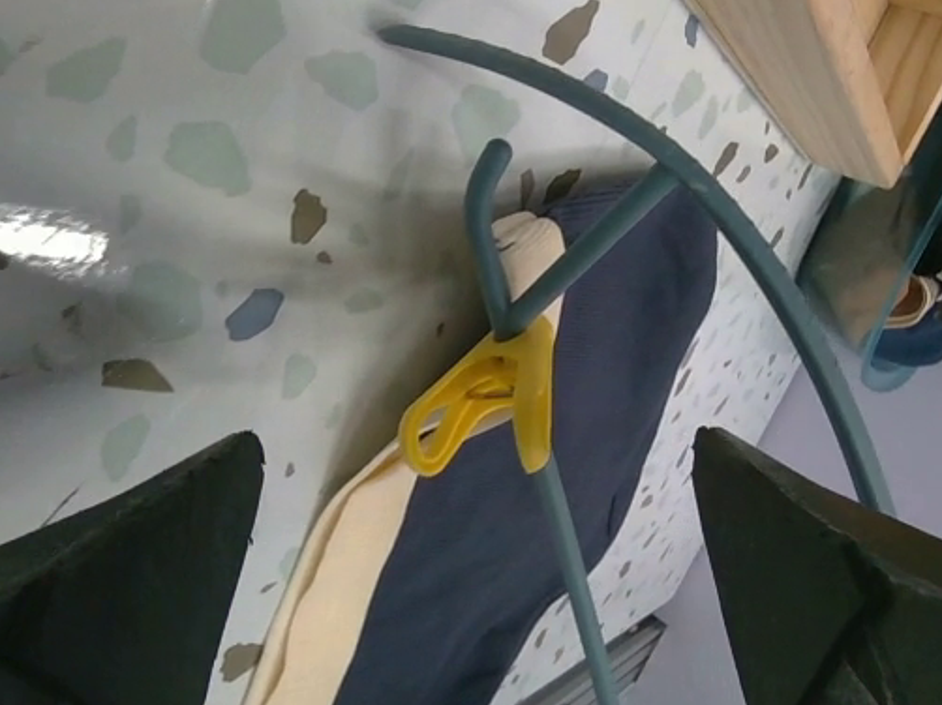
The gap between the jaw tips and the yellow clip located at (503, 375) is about 30 mm.
